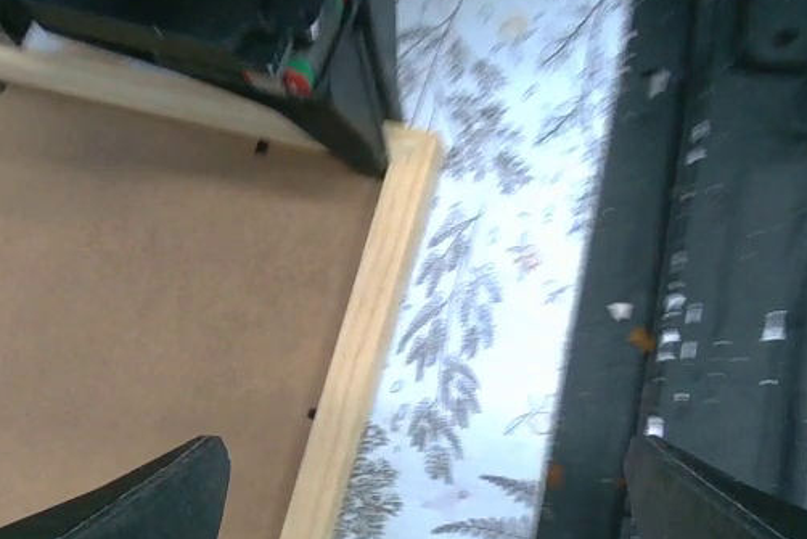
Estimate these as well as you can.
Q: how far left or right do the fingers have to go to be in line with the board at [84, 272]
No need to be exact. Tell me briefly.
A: Should be 0.15 m to the left.
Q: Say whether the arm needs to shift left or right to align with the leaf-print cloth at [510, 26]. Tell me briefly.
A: Going by the photo, right.
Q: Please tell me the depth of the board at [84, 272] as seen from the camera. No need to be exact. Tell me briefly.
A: Roughly 0.30 m.
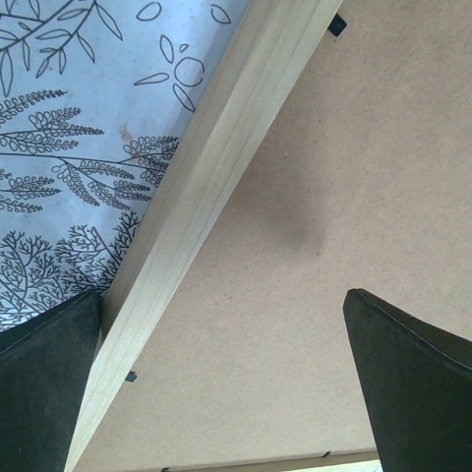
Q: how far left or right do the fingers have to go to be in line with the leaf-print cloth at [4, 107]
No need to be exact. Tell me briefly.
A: Should be 0.05 m to the left.
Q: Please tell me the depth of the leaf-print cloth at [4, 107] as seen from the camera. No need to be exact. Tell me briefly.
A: Roughly 0.10 m.
